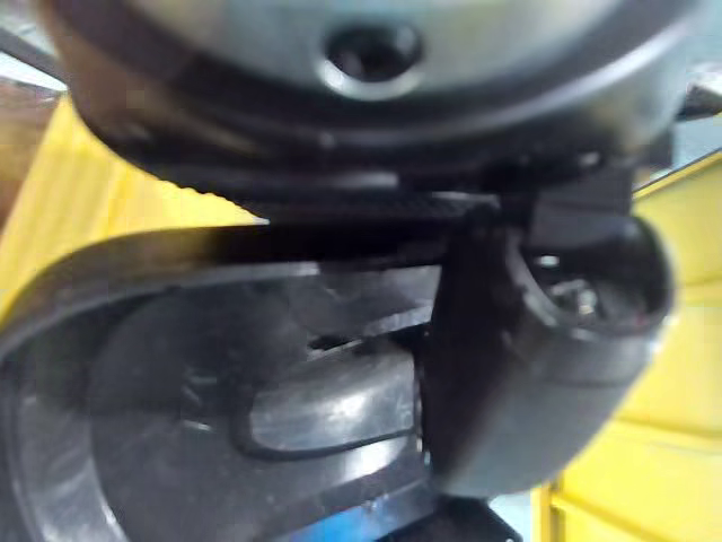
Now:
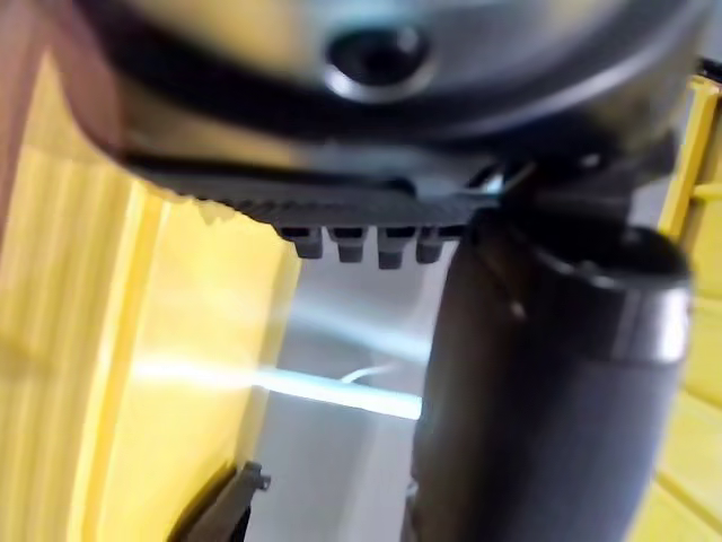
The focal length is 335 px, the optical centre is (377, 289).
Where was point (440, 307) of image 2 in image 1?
on the gripper
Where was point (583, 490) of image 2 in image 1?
out of view
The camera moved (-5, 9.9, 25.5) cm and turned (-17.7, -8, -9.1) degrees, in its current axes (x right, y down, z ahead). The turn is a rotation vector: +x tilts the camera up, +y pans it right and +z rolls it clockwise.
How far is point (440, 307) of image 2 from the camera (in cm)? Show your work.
Match in image 1: it moves with the camera, so can't triangulate
Depth ≈ 6.6 cm
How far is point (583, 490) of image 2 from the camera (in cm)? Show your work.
Match in image 1: out of view, so can't triangulate
Depth ≈ 4.8 cm
